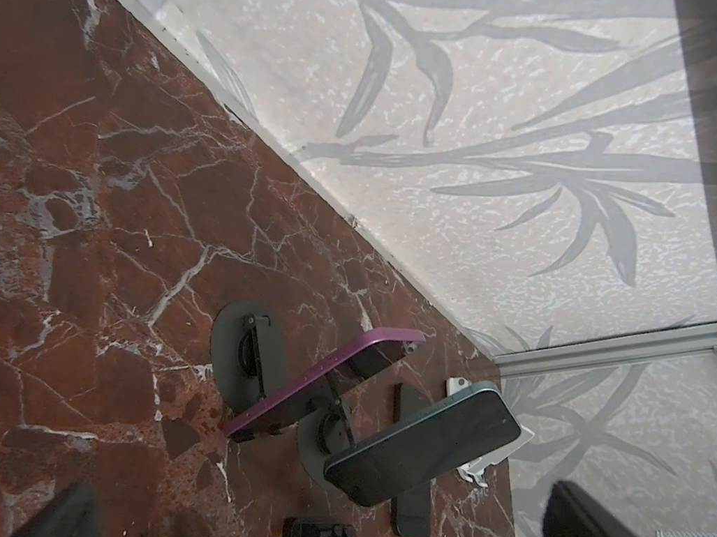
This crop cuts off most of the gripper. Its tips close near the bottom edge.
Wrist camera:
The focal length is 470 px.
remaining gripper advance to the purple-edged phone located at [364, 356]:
17 cm
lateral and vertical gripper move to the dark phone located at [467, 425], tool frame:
right by 11 cm, down by 18 cm
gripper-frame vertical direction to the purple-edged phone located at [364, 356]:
down
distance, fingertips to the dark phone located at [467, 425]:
29 cm
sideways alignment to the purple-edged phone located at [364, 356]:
right by 3 cm
